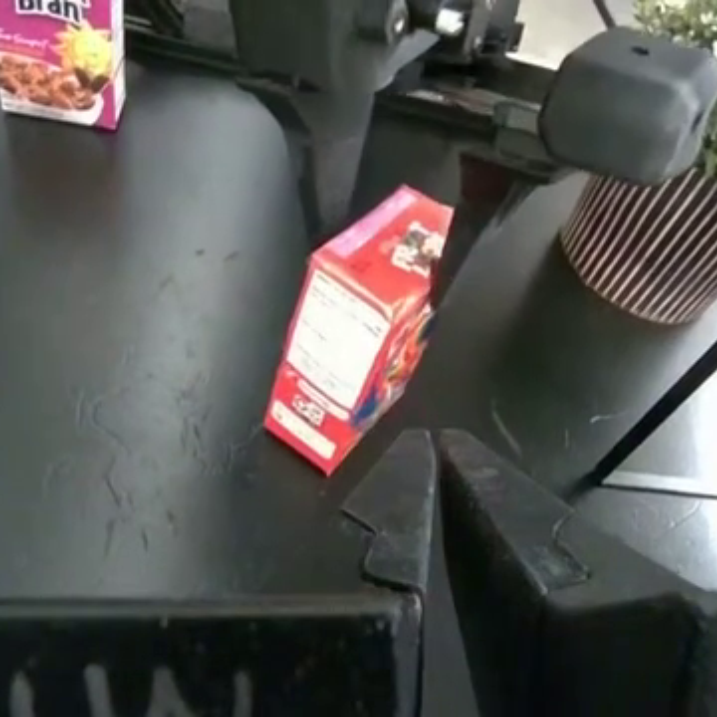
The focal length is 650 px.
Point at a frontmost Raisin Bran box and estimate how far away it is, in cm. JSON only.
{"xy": [361, 315], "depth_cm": 24.7}
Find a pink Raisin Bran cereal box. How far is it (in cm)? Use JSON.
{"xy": [56, 36], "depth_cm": 39.7}
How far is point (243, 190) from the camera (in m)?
0.446
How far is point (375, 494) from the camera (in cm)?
8.0
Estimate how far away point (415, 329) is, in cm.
27.5
